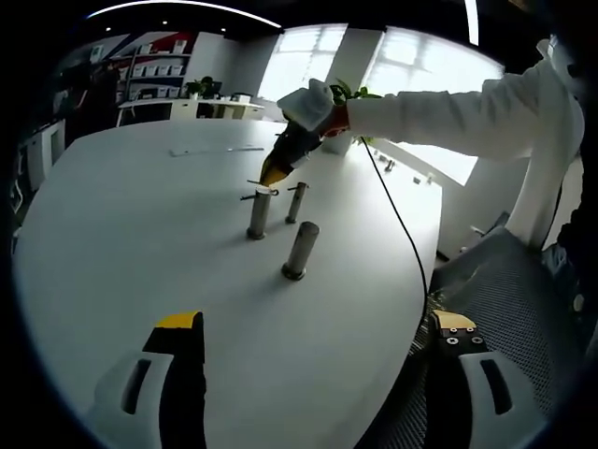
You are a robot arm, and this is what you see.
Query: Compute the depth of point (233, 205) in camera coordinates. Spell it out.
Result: Two hundred ninety millimetres.
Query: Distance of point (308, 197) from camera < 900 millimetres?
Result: Yes.
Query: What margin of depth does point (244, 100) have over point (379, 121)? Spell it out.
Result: Two thousand seven hundred ninety-five millimetres.
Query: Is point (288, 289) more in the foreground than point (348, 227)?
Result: Yes.
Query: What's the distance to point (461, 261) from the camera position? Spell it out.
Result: Two hundred seventy-eight millimetres.
